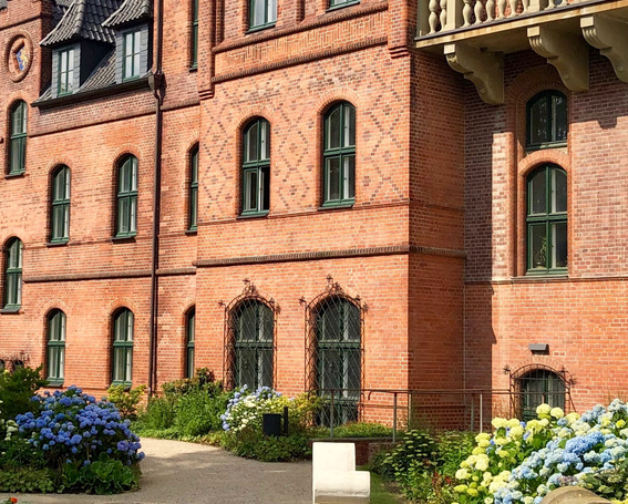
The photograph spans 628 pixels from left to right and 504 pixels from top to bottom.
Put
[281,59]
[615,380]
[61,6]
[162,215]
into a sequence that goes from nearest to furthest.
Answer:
[615,380]
[281,59]
[162,215]
[61,6]

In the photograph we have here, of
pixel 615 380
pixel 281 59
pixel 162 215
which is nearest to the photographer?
pixel 615 380

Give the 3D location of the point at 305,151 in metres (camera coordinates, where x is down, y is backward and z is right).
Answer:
(-1.76, -21.89, -0.16)

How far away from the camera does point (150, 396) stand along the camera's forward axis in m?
26.4

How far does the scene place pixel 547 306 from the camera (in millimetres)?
19745

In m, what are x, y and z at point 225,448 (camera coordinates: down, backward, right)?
(3.18, -20.99, -1.46)

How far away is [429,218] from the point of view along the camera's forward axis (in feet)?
66.8

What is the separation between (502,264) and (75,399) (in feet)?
23.8

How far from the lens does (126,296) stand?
27563 millimetres

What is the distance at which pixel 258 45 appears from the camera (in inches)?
903

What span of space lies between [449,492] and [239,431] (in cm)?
1031

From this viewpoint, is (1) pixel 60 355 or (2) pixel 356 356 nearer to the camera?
(2) pixel 356 356

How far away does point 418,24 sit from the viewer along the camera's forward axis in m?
20.2

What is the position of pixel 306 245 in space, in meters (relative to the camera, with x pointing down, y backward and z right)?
(-0.12, -21.76, -0.14)

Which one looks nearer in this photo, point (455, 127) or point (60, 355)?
point (455, 127)

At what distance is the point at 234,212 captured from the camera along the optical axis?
23.3 metres

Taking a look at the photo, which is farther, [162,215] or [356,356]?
[162,215]

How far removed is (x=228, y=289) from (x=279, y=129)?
123 inches

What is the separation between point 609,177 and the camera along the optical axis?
749 inches

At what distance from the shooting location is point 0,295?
32.0 m

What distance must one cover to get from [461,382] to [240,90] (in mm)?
6735

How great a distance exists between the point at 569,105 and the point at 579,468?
40.5 ft

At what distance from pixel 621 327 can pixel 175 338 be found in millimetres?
10488
